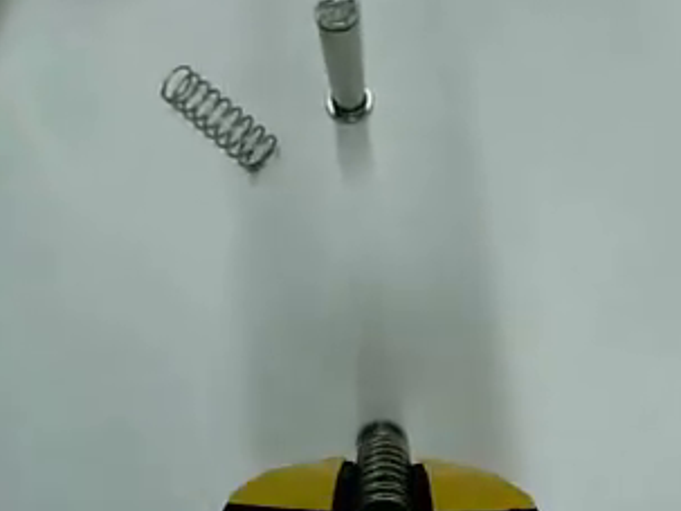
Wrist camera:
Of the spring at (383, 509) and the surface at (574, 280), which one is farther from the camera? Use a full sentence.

Given the surface at (574, 280) and the spring at (383, 509), the farther one from the lens is the surface at (574, 280).

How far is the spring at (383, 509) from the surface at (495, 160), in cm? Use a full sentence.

From the spring at (383, 509) to the surface at (495, 160) it is 12.2 centimeters.

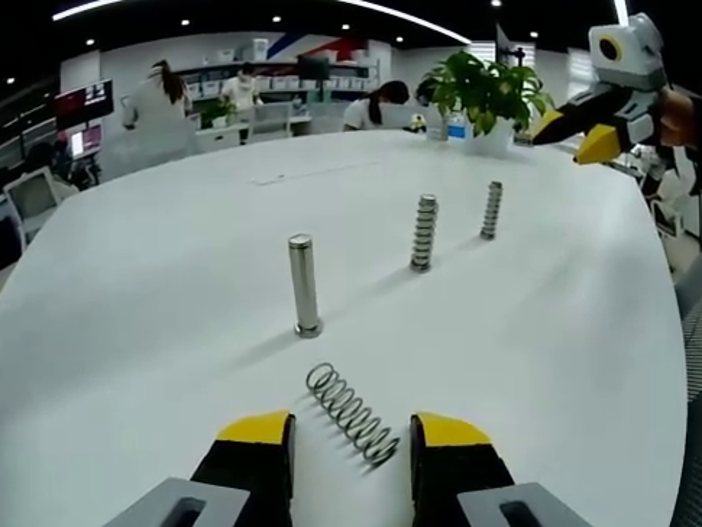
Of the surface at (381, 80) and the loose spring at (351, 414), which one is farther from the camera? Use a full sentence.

Given the loose spring at (351, 414) and the surface at (381, 80), the farther one from the lens is the surface at (381, 80).

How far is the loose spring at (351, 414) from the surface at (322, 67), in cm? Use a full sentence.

From the loose spring at (351, 414) to the surface at (322, 67) it is 454.7 centimeters.

